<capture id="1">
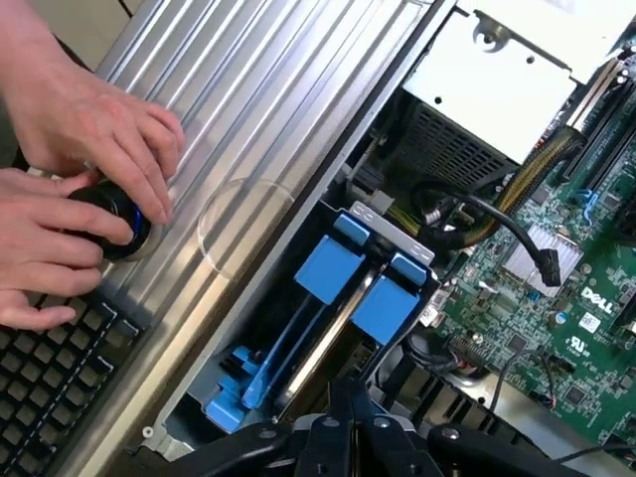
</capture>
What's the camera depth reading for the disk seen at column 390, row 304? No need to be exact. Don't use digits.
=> seven inches
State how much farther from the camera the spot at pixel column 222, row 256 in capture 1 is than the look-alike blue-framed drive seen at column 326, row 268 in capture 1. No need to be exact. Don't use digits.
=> seven inches
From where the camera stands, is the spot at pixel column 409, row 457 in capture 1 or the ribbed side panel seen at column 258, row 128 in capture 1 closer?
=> the spot at pixel column 409, row 457 in capture 1
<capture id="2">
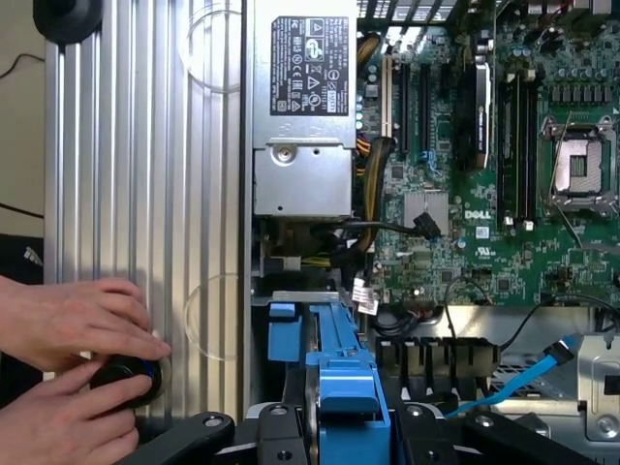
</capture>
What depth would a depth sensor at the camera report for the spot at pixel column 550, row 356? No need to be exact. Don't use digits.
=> eleven inches
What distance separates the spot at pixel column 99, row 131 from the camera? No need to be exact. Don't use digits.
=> seventeen inches
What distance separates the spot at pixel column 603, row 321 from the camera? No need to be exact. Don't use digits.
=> sixteen inches
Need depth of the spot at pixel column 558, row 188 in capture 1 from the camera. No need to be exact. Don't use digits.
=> twelve inches
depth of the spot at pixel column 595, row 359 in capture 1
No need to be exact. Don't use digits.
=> twelve inches
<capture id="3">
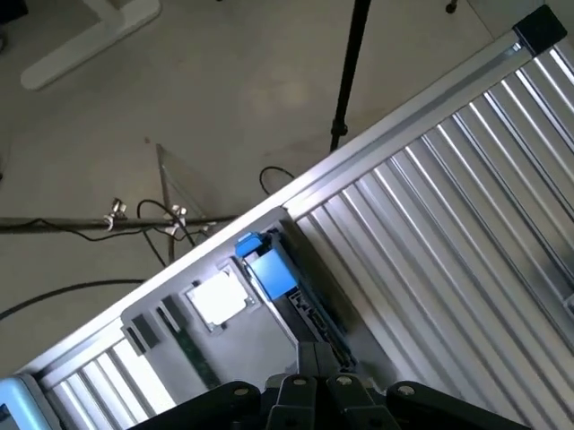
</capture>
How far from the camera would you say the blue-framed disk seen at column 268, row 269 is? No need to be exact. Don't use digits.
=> eight inches
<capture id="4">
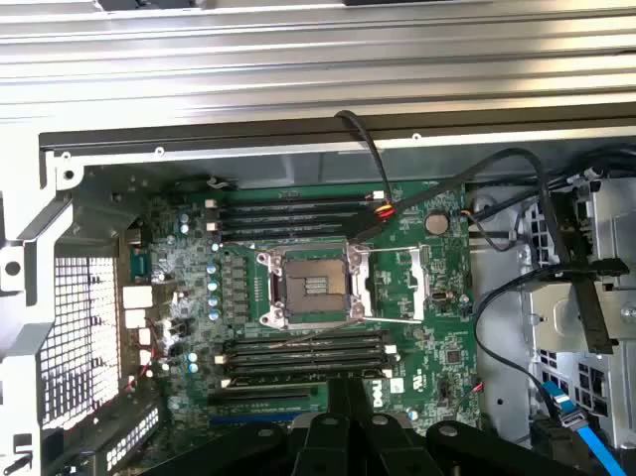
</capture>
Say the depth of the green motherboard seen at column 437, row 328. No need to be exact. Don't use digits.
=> fourteen inches
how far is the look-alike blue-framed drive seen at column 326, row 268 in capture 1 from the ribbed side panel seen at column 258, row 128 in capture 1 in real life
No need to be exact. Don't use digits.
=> eight inches
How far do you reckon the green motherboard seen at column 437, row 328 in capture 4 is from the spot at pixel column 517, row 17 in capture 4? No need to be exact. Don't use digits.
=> thirteen inches
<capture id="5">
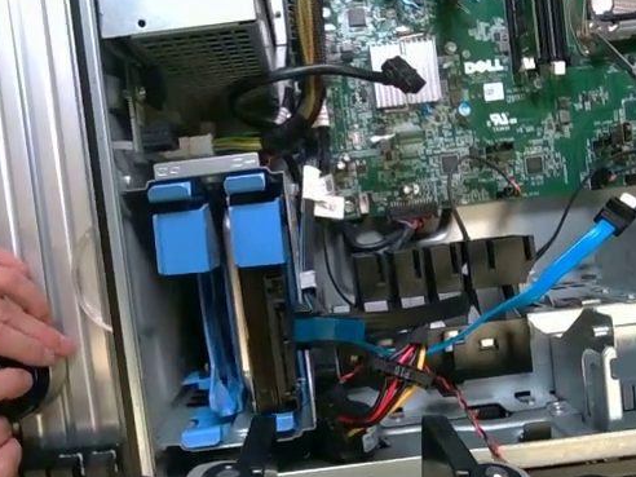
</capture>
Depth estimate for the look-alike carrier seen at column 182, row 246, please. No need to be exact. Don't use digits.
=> eight inches
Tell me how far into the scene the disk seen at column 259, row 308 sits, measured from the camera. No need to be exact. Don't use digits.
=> nine inches
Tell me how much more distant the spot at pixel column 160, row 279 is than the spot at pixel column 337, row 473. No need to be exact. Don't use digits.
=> two inches
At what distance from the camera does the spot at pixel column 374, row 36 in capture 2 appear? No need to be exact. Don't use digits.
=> thirteen inches
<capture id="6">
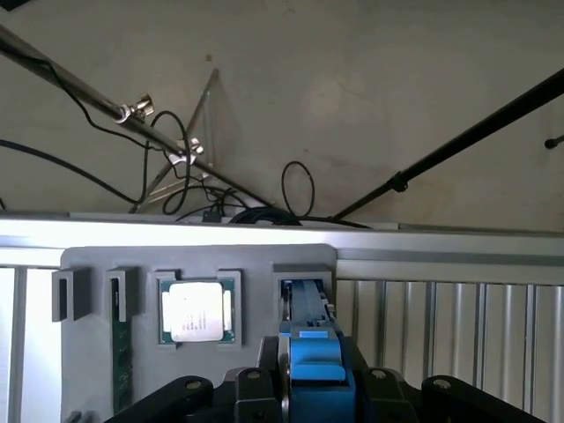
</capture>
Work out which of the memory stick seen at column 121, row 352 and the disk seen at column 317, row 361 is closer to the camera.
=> the disk
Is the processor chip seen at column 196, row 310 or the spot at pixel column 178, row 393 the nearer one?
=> the spot at pixel column 178, row 393
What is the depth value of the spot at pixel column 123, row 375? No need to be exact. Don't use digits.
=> ten inches
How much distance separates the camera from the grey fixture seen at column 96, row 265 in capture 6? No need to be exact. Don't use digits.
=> ten inches
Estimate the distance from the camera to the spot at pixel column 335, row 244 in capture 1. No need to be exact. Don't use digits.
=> seven inches
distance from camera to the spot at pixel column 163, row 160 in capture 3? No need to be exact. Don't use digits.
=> forty-eight inches
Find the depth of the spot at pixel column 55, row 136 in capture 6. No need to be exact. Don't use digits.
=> forty-two inches
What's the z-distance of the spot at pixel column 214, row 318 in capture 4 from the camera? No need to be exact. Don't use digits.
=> fourteen inches
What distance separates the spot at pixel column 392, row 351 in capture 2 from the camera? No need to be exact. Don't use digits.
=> thirteen inches
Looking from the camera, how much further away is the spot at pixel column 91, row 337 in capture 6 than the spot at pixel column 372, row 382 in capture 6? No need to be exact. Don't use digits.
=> six inches
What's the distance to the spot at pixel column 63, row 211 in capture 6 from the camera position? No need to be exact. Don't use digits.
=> forty-three inches
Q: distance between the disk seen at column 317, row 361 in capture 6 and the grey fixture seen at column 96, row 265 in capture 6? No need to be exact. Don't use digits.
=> eight inches
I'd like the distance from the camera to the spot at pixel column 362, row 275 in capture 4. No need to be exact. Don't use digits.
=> fourteen inches
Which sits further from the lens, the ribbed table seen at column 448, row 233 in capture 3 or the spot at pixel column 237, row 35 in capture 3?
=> the spot at pixel column 237, row 35 in capture 3
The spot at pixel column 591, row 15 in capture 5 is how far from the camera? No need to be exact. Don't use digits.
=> fourteen inches
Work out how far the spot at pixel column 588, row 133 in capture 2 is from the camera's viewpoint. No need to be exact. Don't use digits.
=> fifteen inches
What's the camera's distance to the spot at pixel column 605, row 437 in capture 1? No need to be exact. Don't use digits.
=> twelve inches
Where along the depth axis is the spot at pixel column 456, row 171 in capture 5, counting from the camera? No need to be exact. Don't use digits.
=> fourteen inches
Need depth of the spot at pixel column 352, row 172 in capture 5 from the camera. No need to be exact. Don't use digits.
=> fourteen inches
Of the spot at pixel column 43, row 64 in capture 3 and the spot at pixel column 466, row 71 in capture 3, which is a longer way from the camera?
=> the spot at pixel column 43, row 64 in capture 3
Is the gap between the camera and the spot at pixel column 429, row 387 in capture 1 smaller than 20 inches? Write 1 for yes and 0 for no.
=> 1
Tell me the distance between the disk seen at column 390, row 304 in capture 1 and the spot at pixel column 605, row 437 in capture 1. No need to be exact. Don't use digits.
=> ten inches
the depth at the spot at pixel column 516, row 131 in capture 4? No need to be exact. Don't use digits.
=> eight inches
